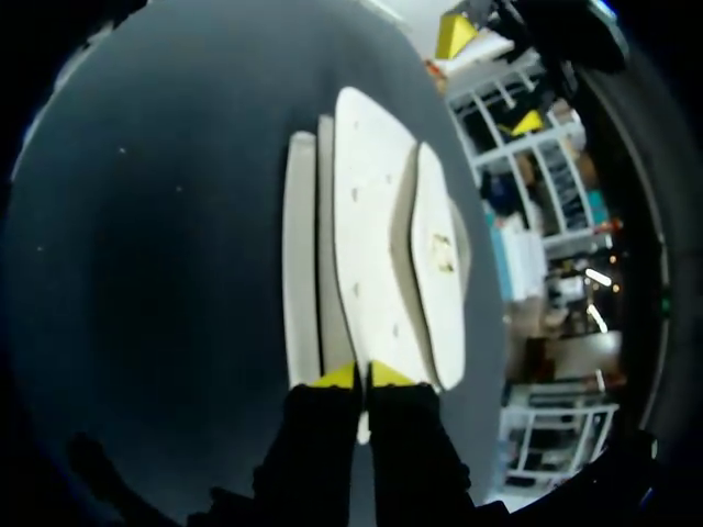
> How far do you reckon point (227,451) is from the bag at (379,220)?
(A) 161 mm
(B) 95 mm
A
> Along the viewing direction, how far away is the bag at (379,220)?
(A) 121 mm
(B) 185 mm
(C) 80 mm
A
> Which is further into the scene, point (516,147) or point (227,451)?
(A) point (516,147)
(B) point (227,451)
A
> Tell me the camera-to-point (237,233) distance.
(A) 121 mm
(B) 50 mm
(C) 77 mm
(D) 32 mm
A
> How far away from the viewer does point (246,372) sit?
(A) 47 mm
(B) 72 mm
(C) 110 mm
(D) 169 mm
C
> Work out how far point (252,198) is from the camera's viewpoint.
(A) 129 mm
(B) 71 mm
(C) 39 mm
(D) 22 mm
A
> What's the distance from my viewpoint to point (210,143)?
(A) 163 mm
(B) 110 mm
B
